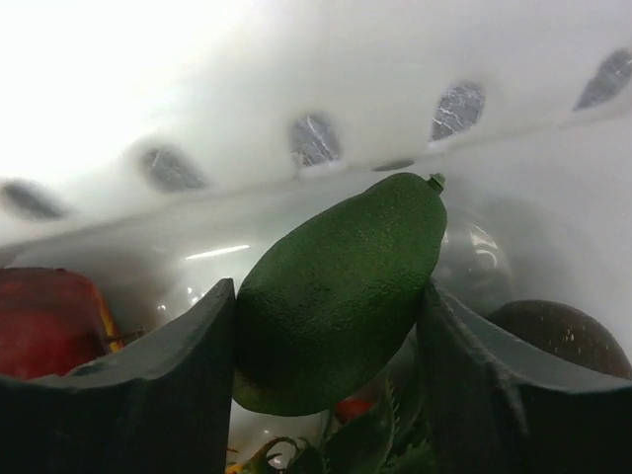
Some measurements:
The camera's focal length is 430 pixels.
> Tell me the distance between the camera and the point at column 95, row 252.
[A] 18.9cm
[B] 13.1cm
A
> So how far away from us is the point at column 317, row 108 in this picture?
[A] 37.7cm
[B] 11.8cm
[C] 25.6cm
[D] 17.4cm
D
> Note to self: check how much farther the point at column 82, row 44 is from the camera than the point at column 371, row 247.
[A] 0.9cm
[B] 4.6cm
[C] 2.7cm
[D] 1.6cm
B
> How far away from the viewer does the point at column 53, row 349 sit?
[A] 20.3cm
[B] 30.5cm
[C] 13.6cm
C
